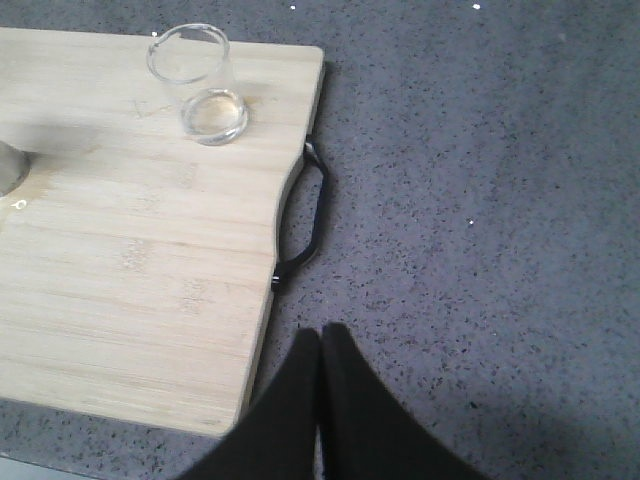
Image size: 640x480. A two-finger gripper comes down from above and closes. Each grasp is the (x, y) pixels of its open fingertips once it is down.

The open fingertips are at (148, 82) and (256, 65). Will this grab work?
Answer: Yes

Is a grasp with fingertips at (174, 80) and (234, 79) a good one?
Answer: No

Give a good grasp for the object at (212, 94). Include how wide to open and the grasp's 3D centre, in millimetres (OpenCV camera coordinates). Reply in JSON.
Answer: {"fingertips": [[145, 97], [251, 63]], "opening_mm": 71, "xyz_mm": [-81, -96, 318]}

